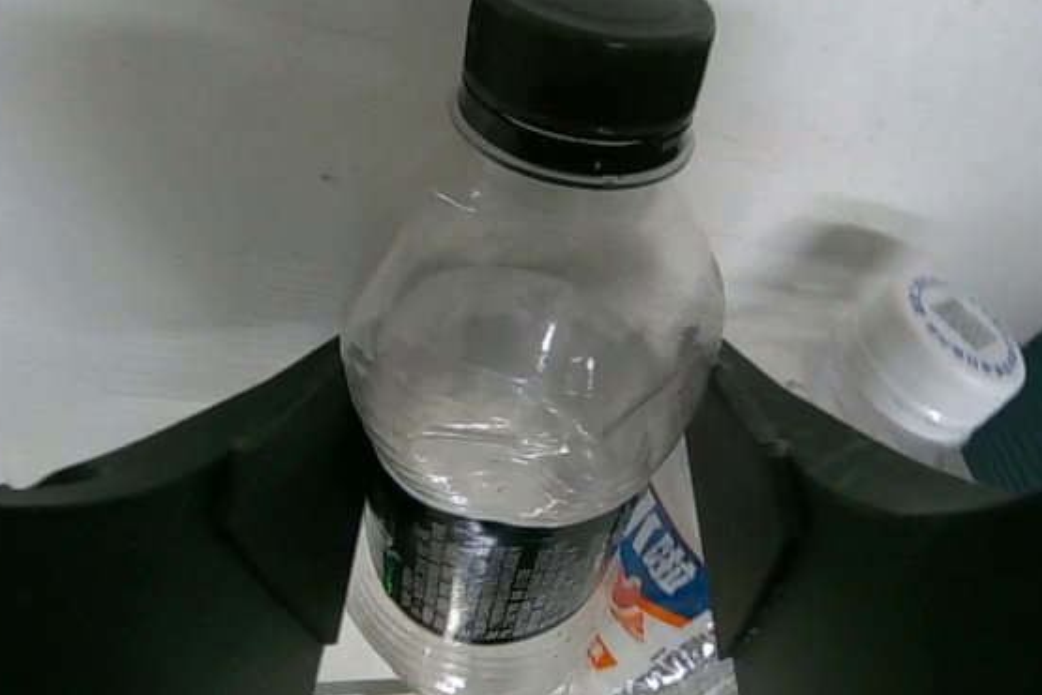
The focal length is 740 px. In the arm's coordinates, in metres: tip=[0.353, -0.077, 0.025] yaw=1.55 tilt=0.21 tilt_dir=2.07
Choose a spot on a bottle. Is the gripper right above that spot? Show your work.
Bottle: at (920, 369)
Going straight down, the gripper lands at: (532, 341)
Offset right in the image ≈ 0.068 m
Offset up in the image ≈ 0.010 m (as if seen from straight overhead; perspective puts the point's pixel below the landing spot)
Image right, in the arm's axes = (cos(yaw), sin(yaw)) = (cos(1.55), sin(1.55)) = (0.021, 1.000)
Image up, in the arm's axes = (-sin(yaw), cos(yaw)) = (-1.000, 0.021)
Move = offset right * image right + offset up * image up = 0.068 * (0.021, 1.000) + 0.010 * (-1.000, 0.021) = (-0.009, 0.068) m
New position = tip + move = (0.353, -0.077) + (-0.009, 0.068) = (0.344, -0.009) m
Distance to move = sqrt((-0.009)^2 + 0.068^2) = 0.069 m
Lined up (within 0.02 m)? 0.069 >= 0.02, so no
